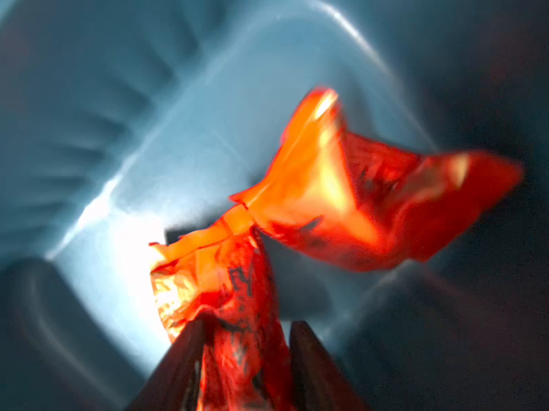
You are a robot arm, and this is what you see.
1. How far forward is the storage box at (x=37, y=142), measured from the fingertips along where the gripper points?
About 14mm.
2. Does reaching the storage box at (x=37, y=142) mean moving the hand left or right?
Left.
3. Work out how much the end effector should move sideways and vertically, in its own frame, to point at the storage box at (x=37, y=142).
72mm to the left, then 70mm up.
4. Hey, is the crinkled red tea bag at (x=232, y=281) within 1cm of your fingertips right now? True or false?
False.
